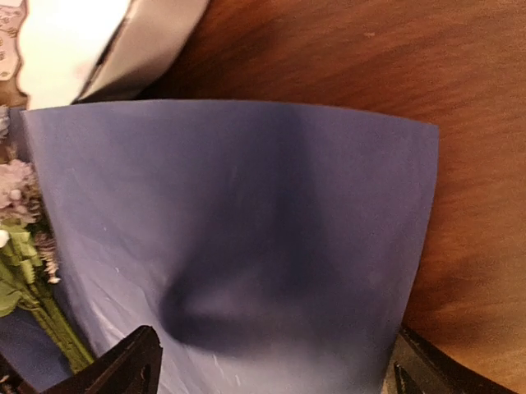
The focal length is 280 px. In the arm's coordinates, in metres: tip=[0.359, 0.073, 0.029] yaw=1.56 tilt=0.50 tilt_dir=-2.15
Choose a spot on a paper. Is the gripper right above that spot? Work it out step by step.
Paper: at (255, 230)
Going straight down, the gripper lands at: (284, 327)
Gap right in the picture ≈ -0.010 m
Gap up in the picture ≈ 0.041 m
Picture right, in the arm's axes = (cos(yaw), sin(yaw)) = (cos(1.56), sin(1.56)) = (0.011, 1.000)
Picture up, in the arm's axes = (-sin(yaw), cos(yaw)) = (-1.000, 0.011)
Move = gap right * picture right + gap up * picture up = -0.010 * (0.011, 1.000) + 0.041 * (-1.000, 0.011) = (-0.041, -0.010) m
New position = tip + move = (0.359, 0.073) + (-0.041, -0.010) = (0.318, 0.063) m
Length of the move = sqrt((-0.041)^2 + (-0.010)^2) = 0.042 m
Lined up (within 0.02 m)? 0.042 >= 0.02, so no
